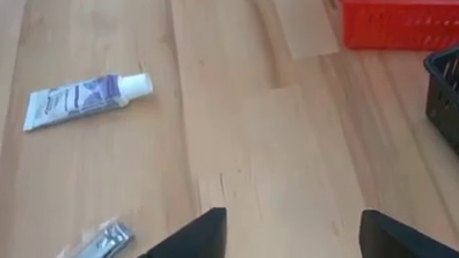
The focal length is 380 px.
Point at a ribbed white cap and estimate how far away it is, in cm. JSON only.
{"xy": [136, 85], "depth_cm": 28.2}
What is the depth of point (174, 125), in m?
0.283
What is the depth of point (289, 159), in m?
0.266
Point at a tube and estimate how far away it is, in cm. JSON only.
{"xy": [81, 98], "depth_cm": 28.0}
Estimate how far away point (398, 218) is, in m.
0.243
